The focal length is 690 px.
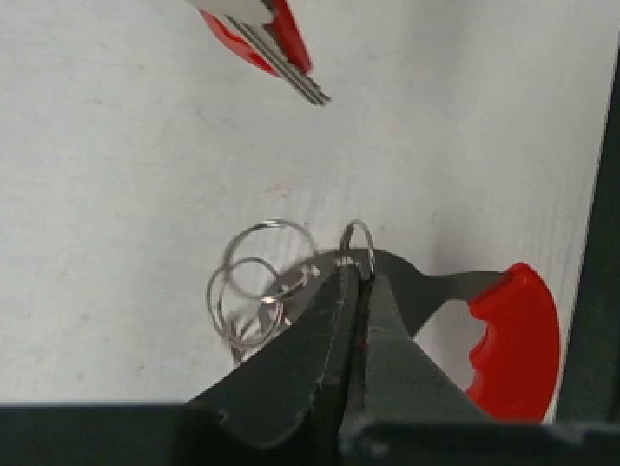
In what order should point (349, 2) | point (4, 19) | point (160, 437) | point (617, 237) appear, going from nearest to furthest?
point (160, 437) → point (617, 237) → point (349, 2) → point (4, 19)

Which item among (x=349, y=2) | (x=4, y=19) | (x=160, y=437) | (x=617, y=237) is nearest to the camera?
(x=160, y=437)

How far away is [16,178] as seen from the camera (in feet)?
0.988

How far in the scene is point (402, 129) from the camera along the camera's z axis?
0.898 ft

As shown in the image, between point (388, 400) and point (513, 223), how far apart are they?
7.83 inches

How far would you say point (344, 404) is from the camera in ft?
0.265

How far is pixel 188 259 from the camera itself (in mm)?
287

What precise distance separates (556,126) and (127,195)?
0.178 meters

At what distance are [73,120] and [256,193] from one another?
0.085 m

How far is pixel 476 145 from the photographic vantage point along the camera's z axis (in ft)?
0.881

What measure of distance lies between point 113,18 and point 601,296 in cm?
23.2

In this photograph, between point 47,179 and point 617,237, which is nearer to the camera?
point 617,237

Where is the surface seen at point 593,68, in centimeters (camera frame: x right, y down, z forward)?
(11.3, -6.6, 26.2)

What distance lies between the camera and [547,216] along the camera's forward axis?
0.861ft

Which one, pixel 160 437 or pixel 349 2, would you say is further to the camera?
pixel 349 2

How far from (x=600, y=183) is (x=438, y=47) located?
0.278ft

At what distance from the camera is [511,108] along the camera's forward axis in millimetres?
267

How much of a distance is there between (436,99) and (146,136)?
121 millimetres

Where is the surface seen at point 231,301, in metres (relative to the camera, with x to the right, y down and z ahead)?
(-0.031, 0.028, 0.283)

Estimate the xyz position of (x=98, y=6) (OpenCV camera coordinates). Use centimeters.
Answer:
(-9.0, -9.7, 29.9)

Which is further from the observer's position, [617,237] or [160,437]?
[617,237]

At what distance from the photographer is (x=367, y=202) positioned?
275 millimetres

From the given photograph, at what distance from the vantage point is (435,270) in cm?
26.9
